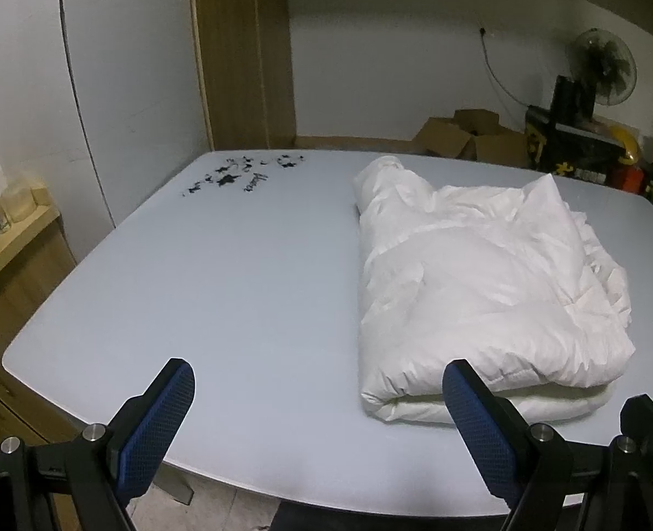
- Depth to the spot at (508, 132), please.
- 60.1 in
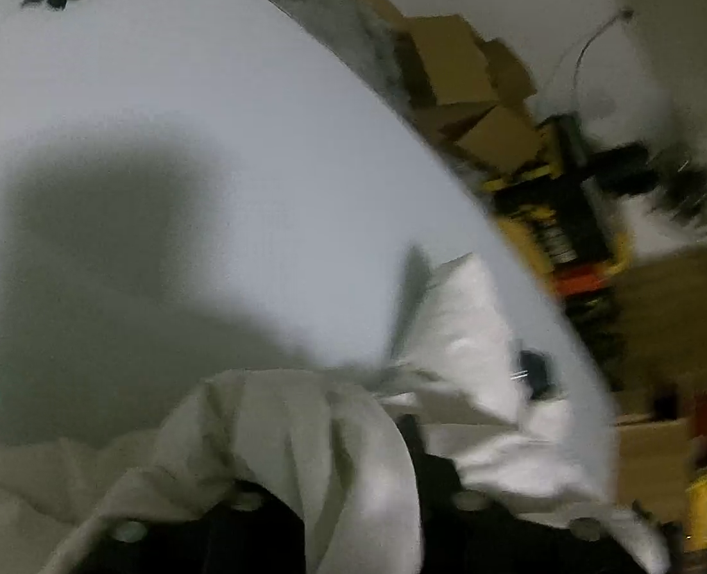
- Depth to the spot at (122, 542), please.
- 2.2 in
